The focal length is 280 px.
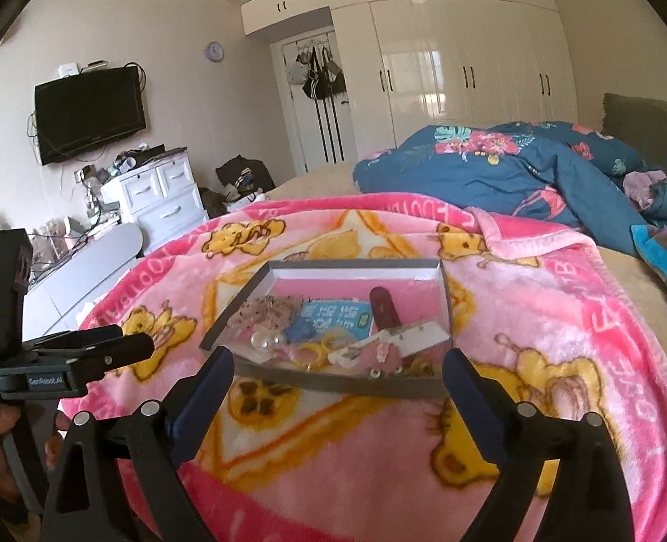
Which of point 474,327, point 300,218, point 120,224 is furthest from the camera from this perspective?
point 120,224

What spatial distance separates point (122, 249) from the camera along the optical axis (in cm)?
106.5

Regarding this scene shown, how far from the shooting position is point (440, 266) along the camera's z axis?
404mm

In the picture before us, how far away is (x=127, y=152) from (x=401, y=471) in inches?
72.70

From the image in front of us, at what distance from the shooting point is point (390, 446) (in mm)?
209

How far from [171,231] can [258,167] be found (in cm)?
113.8

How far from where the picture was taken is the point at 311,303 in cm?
42.4

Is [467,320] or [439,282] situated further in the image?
[439,282]

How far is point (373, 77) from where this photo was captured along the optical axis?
214.7cm

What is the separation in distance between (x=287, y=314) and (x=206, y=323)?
0.544 feet

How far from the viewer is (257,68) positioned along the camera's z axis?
2.457 m

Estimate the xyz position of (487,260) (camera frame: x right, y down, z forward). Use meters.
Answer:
(0.268, -0.020, 0.427)

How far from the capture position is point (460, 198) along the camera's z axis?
55.2 cm

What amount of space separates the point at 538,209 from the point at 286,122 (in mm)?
3381

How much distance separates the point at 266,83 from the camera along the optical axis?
8.762 feet

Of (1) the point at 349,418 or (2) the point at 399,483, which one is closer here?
(2) the point at 399,483

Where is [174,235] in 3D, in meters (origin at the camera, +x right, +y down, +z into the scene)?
(-0.934, -0.212, 1.425)

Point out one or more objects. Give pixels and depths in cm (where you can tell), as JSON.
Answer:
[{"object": "grey box lid", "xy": [341, 382], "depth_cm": 26.4}, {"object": "wall TV", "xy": [88, 113]}, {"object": "blue card", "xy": [336, 318], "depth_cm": 38.0}, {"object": "dark red clip", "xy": [383, 307], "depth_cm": 37.7}]
